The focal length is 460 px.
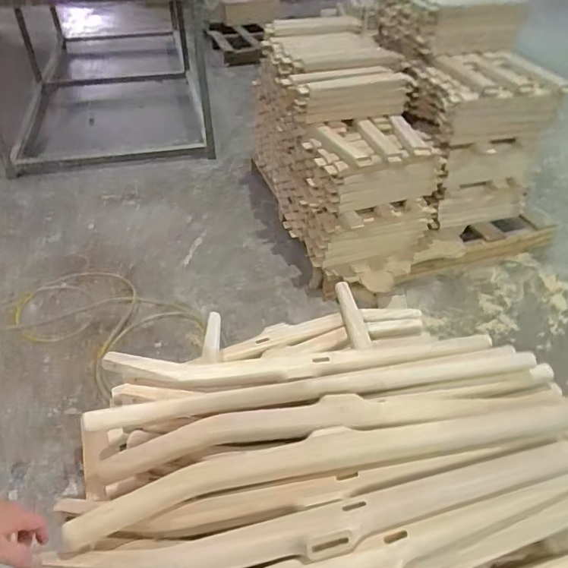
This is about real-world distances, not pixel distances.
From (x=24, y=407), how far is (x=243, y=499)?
3.032ft

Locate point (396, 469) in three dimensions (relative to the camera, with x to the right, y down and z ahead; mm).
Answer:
(166, 275, 679)

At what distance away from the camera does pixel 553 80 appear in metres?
1.441

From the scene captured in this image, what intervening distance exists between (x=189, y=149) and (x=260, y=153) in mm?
454

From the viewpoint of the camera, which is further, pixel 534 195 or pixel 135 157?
pixel 135 157

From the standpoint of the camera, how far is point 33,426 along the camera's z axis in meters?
1.247

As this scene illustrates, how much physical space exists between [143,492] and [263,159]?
171.2cm

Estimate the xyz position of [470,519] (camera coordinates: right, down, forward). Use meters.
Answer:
(0.257, 0.325, 0.632)

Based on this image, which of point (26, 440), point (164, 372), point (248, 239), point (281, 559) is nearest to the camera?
point (281, 559)

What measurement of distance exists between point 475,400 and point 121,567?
0.593 meters

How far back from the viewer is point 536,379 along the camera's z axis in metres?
0.845

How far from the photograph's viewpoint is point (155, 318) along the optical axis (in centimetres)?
154.6

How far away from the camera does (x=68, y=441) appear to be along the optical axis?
3.954 feet

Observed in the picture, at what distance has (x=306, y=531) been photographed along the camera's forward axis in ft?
1.918

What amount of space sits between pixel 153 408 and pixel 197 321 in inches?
32.12

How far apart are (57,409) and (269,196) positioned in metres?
1.294

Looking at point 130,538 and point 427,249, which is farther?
point 427,249

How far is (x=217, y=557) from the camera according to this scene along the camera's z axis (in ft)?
1.893

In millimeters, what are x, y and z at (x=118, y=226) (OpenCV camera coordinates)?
(-684, -238, 1898)

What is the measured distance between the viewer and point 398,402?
77.4 cm

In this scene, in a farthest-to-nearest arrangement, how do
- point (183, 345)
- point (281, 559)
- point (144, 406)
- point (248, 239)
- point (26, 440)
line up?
point (248, 239) > point (183, 345) > point (26, 440) > point (144, 406) > point (281, 559)

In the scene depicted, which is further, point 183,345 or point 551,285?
point 551,285

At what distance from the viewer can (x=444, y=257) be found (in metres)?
1.628
